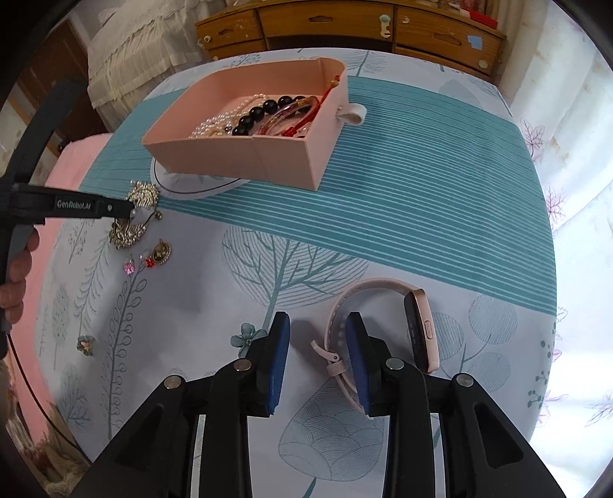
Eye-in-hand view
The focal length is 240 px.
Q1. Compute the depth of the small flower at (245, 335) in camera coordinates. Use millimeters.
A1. 134 millimeters.

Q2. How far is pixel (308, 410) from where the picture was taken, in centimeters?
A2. 11.5 centimeters.

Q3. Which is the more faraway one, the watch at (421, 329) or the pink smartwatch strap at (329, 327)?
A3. The pink smartwatch strap.

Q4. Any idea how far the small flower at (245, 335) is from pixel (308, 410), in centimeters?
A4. 5.9 centimeters.

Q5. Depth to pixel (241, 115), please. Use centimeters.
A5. 20.4 centimeters.

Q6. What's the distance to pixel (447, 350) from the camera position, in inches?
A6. 4.6 inches.

